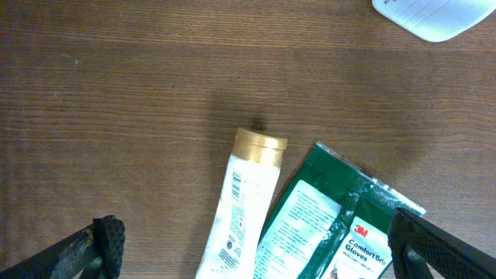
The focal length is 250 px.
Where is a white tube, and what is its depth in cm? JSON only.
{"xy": [256, 159], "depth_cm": 21.8}
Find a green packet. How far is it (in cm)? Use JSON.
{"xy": [322, 242], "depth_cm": 25.9}
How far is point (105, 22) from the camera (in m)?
0.26
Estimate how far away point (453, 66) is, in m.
0.27
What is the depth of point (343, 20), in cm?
26.6
